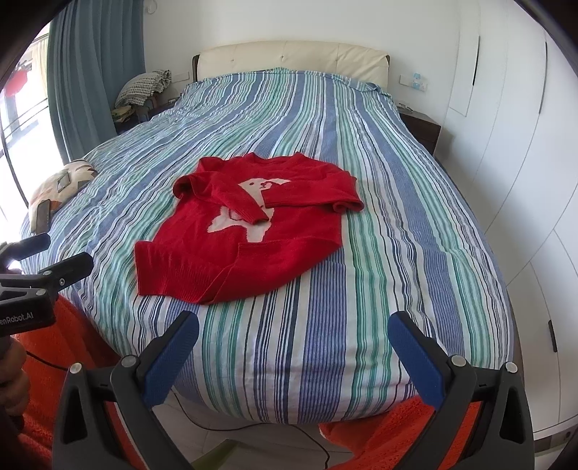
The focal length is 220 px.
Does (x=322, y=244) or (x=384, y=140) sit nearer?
(x=322, y=244)

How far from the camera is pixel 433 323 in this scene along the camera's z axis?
0.899 ft

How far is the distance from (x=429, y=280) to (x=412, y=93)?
194.5 centimetres

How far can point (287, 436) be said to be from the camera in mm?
535

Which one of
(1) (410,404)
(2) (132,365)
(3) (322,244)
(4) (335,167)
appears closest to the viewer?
(2) (132,365)

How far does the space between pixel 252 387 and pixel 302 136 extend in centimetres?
73.7

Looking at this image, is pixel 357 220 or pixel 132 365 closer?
pixel 132 365

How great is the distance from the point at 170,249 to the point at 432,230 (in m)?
0.498

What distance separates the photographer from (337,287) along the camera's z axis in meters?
0.320

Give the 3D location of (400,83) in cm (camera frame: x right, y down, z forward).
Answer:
(92.2, -144.0, 133.0)

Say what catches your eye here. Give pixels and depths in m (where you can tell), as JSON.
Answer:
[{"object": "white animal motif", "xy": [258, 232], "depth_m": 0.383}, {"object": "striped bedspread", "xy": [379, 224], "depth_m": 0.409}, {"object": "dark nightstand", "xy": [421, 126], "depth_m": 1.292}, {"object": "cream headboard", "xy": [292, 58]}, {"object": "orange rug", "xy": [415, 423]}, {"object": "teal curtain", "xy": [94, 65]}]

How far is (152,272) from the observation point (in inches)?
12.04

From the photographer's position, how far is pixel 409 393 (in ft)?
0.744

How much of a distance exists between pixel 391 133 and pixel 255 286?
878 mm

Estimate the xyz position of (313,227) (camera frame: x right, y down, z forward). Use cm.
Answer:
(3.7, -4.2, 39.1)

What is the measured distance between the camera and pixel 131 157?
659 millimetres

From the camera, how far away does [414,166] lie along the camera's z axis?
0.569 m

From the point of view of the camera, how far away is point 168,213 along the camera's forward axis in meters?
0.429
